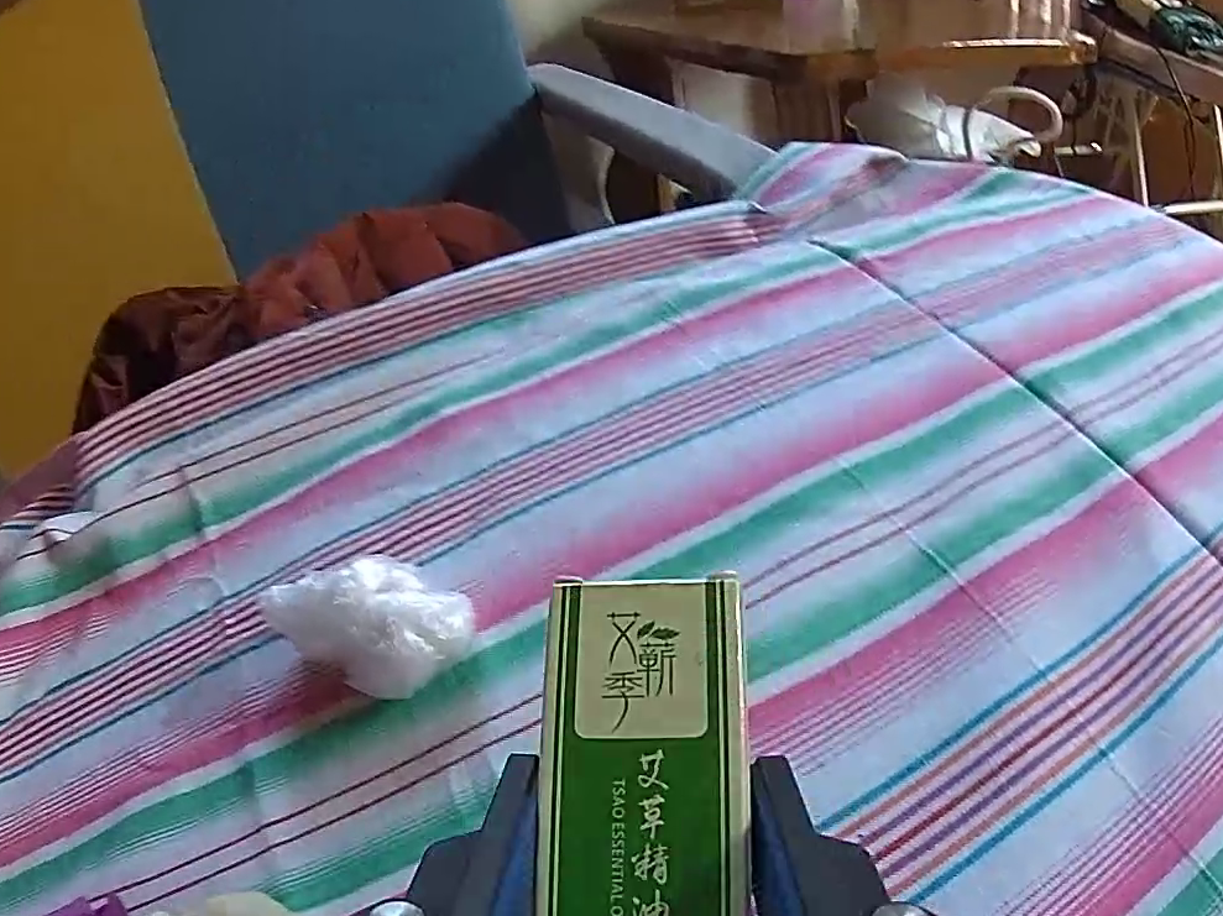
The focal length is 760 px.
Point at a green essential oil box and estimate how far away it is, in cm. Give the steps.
Location: (644, 783)
Edges: (539, 804), (748, 804)
Size in the image = 748 - 539 = 209 px
Actual size ≈ 3.1 cm
Depth = focal length · actual size / size in the image = 760 · 3.1 / 209 = 11.3 cm
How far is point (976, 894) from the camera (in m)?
0.17
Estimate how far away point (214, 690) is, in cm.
23.7
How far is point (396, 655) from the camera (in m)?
0.21
